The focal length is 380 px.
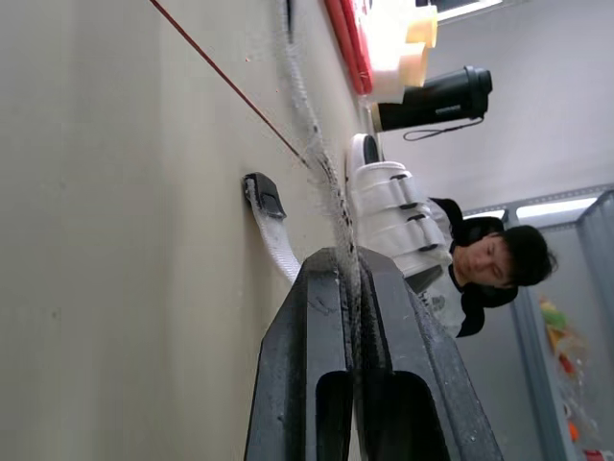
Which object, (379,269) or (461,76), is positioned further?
(461,76)

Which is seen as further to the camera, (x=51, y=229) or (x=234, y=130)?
(x=234, y=130)

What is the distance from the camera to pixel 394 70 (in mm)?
530

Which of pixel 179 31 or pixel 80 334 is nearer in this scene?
pixel 80 334

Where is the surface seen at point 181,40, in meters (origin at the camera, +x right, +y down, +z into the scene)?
(-0.039, -0.060, 0.116)

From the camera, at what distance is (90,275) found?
0.246 ft

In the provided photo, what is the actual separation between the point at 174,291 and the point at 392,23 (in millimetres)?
598

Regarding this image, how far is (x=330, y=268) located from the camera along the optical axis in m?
0.08

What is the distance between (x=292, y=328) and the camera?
0.07 m

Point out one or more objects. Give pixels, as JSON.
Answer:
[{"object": "long white fabric strap", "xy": [343, 225]}]

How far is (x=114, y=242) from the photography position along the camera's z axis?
8.1 cm

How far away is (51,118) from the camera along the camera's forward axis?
7.2cm

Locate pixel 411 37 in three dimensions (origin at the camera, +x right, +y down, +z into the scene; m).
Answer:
(0.162, -0.307, 0.589)

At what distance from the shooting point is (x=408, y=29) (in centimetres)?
57.5

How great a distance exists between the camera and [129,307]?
82 mm

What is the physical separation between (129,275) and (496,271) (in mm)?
1173

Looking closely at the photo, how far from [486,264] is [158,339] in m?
1.16

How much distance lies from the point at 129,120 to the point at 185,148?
2.1 centimetres
